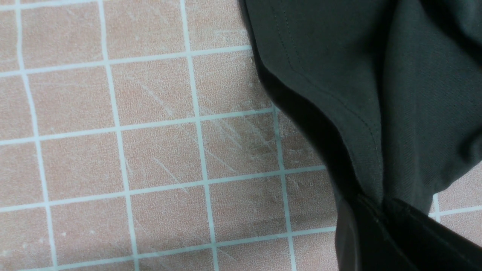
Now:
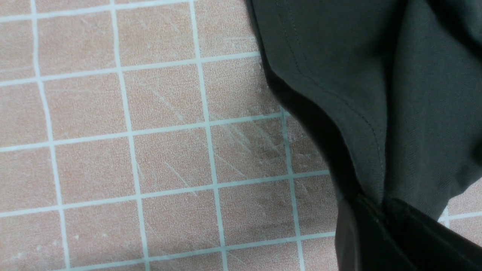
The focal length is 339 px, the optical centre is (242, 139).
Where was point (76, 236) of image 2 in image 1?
[63, 233]
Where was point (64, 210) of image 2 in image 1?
[51, 206]
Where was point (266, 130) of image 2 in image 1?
[257, 125]
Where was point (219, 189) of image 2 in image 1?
[209, 185]
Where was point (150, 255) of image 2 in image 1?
[139, 252]
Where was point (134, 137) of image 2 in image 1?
[123, 132]
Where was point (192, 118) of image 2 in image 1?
[182, 113]
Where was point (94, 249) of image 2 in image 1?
[82, 246]
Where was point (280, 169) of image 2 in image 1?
[272, 164]
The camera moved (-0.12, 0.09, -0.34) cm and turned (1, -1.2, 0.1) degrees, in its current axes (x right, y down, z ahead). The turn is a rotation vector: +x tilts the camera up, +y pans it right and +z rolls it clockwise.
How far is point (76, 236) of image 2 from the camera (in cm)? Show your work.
In image 1: (63, 233)
Lens distortion: small
Corrected for the turn = (63, 233) rotated by (-1, 1.2, -0.1) degrees = (71, 239)
Disparity in x = 71 − 76 = -5 px, too small to triangulate
Depth by eye ≈ 21.4 cm
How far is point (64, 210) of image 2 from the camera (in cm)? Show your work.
In image 1: (51, 206)
Lens distortion: small
Corrected for the turn = (51, 206) rotated by (-1, 1.2, -0.1) degrees = (60, 212)
Disparity in x = 60 − 64 = -4 px, too small to triangulate
Depth by eye ≈ 21.3 cm
